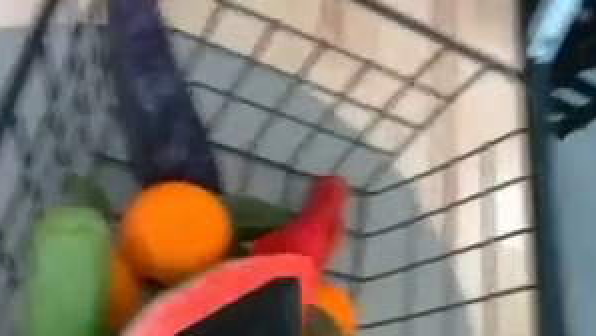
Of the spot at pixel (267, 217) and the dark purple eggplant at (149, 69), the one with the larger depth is the spot at pixel (267, 217).
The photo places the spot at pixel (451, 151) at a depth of four hundred eighty-four millimetres.
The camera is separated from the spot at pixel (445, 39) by three hundred twenty-seven millimetres.
